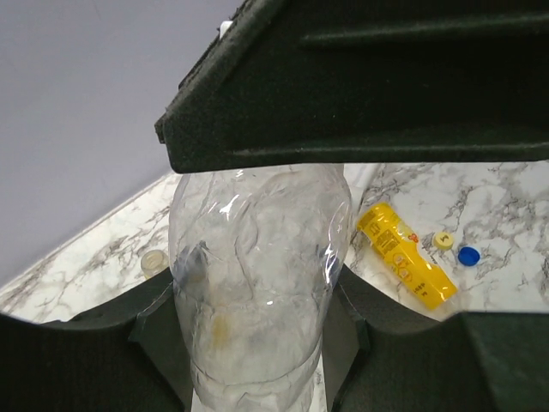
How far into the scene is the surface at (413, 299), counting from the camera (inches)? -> 20.1in.
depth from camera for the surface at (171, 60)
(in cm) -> 63.2cm.
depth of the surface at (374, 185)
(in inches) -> 26.3in.
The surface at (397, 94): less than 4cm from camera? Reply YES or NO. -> NO.
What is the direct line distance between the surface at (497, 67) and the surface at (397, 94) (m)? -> 0.019m.
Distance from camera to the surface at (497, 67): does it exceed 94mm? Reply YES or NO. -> NO.
